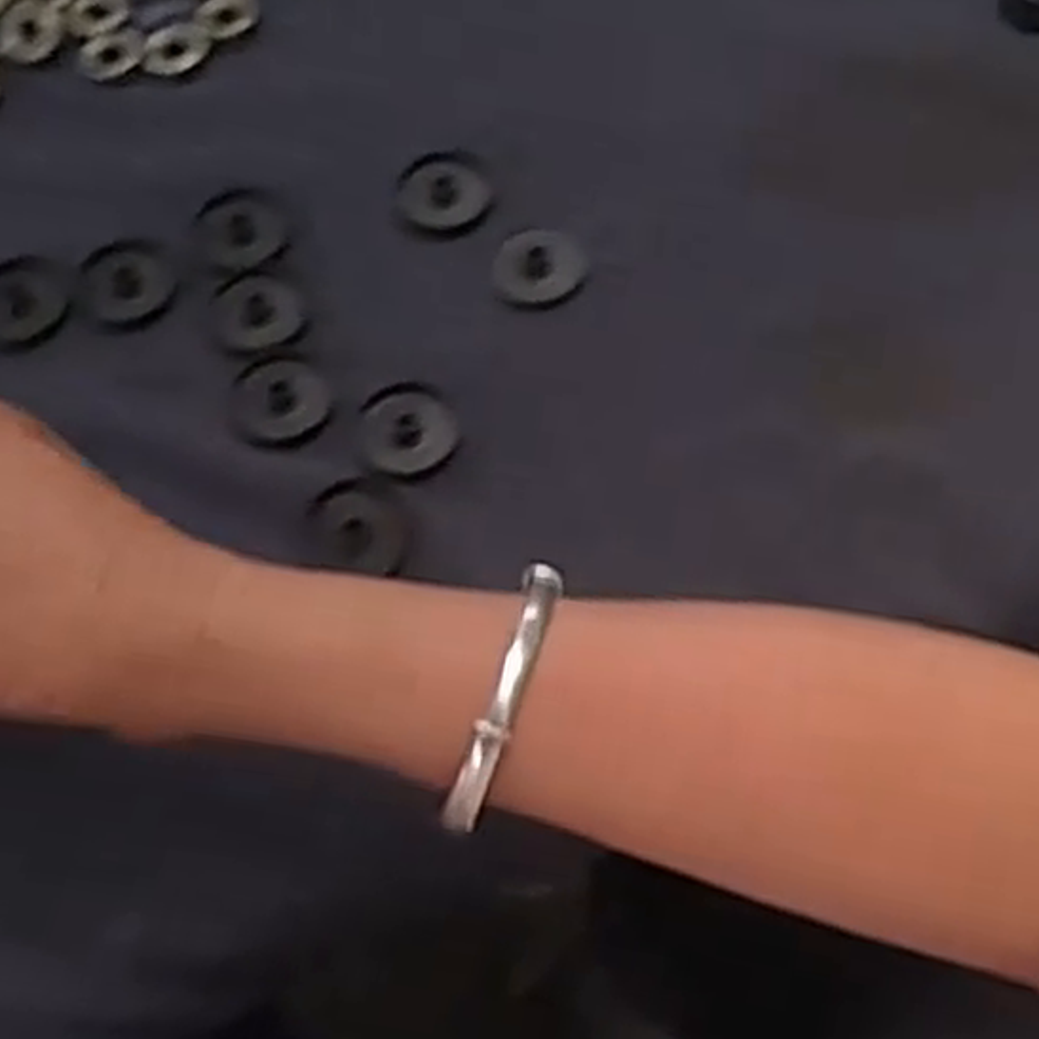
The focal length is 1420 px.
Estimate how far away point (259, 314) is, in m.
0.46
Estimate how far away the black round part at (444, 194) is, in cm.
48.9
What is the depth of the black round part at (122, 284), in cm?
47.0
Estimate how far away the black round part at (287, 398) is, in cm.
45.0
